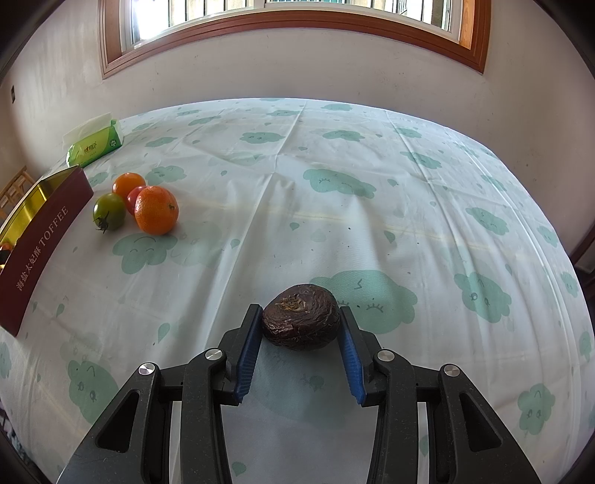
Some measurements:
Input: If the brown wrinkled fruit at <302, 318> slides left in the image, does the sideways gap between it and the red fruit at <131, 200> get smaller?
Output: yes
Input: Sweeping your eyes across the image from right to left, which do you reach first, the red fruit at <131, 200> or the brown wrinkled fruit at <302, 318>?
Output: the brown wrinkled fruit
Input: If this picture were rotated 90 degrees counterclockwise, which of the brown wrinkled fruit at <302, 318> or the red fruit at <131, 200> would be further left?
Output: the red fruit
